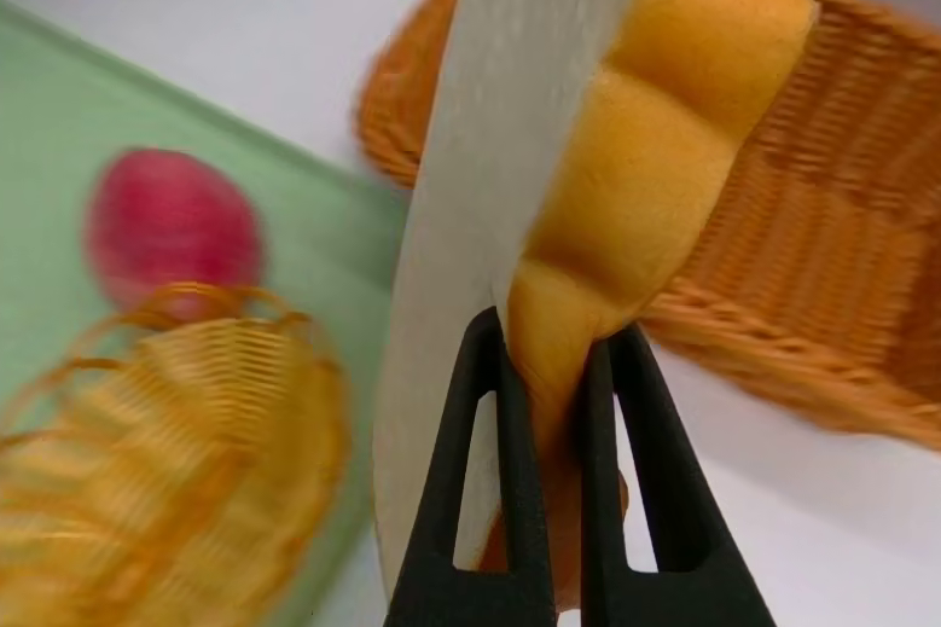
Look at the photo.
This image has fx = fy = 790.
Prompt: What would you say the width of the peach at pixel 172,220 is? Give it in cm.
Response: 6.4 centimeters

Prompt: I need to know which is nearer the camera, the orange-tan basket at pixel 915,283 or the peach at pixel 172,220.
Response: The peach

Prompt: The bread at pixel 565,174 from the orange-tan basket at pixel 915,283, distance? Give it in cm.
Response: 36.4 centimeters

